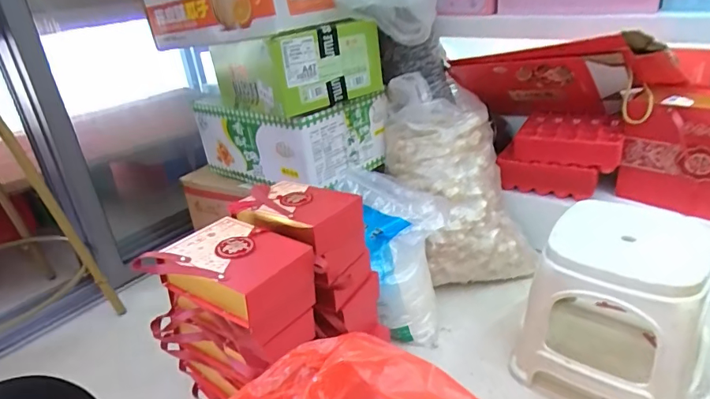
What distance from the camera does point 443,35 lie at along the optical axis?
107.6cm

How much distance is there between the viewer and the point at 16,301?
4.052ft

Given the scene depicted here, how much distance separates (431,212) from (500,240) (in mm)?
215

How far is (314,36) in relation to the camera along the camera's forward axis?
0.893m

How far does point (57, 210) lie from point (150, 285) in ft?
1.027

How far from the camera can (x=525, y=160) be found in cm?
114.4

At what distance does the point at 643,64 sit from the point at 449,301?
680 mm

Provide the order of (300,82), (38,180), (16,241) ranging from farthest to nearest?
(16,241) > (38,180) > (300,82)

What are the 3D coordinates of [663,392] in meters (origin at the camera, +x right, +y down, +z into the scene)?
(0.475, 0.297, 0.719)

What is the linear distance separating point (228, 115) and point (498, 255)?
70.0 centimetres

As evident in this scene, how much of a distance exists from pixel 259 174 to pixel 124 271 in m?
0.491

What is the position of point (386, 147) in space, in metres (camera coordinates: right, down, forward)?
(0.076, -0.129, 1.145)

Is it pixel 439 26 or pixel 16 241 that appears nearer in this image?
pixel 439 26

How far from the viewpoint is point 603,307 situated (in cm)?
102.9

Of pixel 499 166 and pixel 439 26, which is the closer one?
pixel 439 26

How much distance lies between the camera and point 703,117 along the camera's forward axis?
93.3 centimetres

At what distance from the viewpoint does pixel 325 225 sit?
698mm

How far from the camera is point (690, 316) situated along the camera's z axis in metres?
0.681

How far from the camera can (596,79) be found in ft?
3.305

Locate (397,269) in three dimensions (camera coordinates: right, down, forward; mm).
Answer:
(89, 144, 963)

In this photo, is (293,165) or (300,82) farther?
(293,165)

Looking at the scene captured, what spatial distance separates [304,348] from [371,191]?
1.739 ft

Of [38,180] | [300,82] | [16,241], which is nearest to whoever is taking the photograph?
[300,82]
